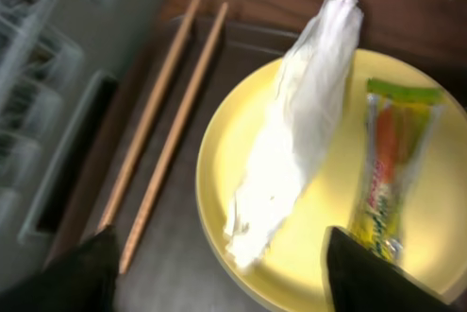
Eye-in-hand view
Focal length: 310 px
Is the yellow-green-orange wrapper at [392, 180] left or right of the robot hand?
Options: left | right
right
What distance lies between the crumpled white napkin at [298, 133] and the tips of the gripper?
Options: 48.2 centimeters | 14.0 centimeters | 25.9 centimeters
14.0 centimeters
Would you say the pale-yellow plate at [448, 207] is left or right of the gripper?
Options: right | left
right
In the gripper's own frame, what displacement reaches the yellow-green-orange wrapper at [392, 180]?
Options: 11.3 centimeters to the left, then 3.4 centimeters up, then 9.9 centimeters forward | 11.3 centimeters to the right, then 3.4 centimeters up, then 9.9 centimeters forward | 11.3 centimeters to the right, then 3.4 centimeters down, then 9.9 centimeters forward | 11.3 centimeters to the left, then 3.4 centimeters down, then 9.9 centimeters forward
11.3 centimeters to the right, then 3.4 centimeters down, then 9.9 centimeters forward
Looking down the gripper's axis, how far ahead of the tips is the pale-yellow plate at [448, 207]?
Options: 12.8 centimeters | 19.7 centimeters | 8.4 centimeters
8.4 centimeters
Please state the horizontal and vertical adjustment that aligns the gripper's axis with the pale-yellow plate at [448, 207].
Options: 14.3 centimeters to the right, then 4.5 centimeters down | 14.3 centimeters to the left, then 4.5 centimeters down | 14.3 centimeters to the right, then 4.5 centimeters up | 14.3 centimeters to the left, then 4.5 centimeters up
14.3 centimeters to the right, then 4.5 centimeters down
